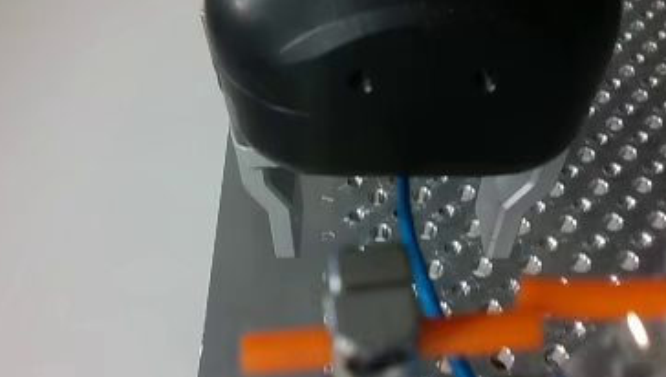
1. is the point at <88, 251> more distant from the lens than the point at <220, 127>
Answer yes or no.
No
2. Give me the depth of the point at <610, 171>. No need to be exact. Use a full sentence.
The camera sees the point at <610, 171> at a depth of 26 centimeters.
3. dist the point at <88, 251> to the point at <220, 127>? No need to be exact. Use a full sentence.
The distance separating the point at <88, 251> and the point at <220, 127> is roughly 10 centimeters.
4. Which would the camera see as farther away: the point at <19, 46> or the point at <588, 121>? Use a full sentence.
Checking the point at <19, 46> against the point at <588, 121>, the farther from the camera turns out to be the point at <19, 46>.
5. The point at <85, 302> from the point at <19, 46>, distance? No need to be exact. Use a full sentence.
Between the point at <85, 302> and the point at <19, 46>, the distance is 23 centimeters.
